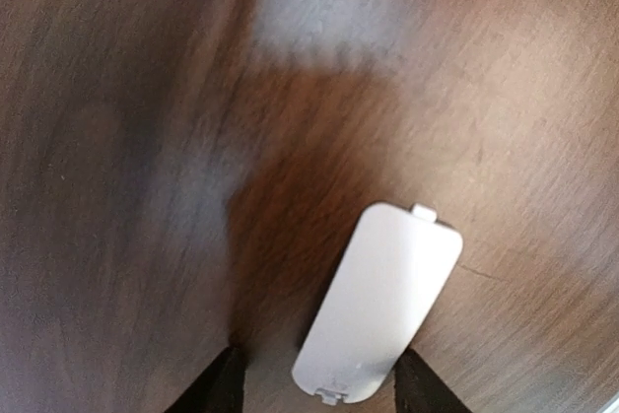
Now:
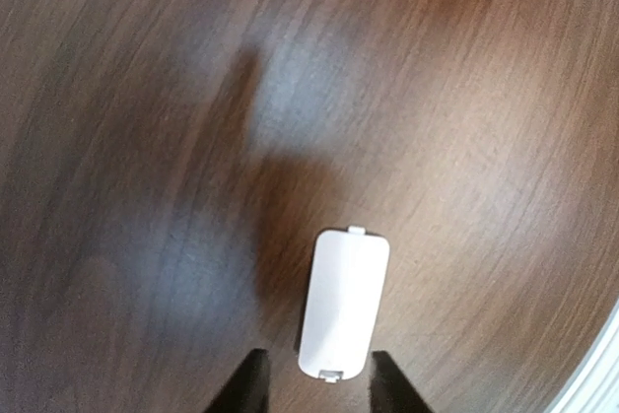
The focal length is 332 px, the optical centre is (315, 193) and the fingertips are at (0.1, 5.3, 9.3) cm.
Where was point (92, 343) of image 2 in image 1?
[80, 255]
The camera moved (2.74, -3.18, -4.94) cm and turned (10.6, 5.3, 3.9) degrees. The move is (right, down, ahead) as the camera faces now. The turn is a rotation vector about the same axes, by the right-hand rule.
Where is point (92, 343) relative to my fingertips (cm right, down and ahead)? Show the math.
Match in image 1: (80, 255)
Lens distortion: too large to triangulate
Estimated depth ≈ 12.0 cm
Right of the camera ≈ -10.5 cm
Down from the camera ≈ 7.0 cm
Offset = (right, down, depth) - fingertips = (-10.5, 7.0, 12.0) - (0.1, 5.3, 9.3) = (-10.6, 1.7, 2.7) cm
Between the fingers? no
